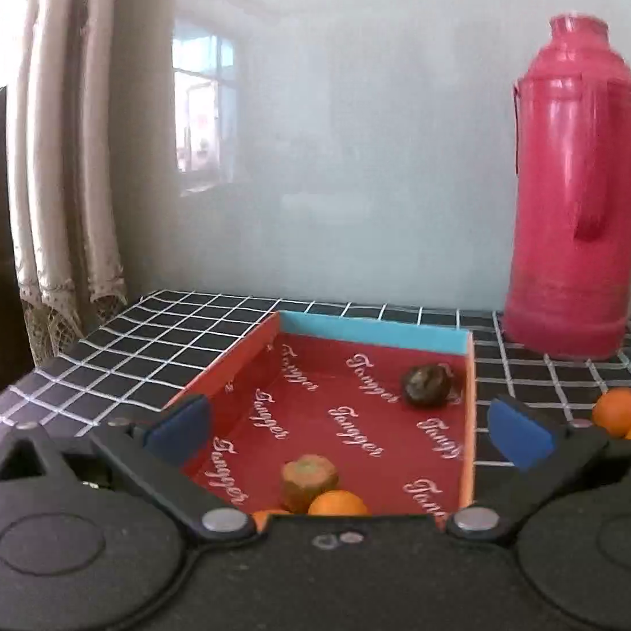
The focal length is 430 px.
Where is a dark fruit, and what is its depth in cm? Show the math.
Position in the image: (424, 384)
Edges: (402, 388), (451, 384)
Apparent size = sqrt((451 - 402)**2 + (388 - 384)**2) = 49 px
Actual size ~ 3.8 cm
Depth = focal length * actual size / apparent size = 430 * 3.8 / 49 = 33.3 cm
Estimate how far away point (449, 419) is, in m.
0.311
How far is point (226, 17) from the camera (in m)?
0.508
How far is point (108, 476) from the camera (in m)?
0.077
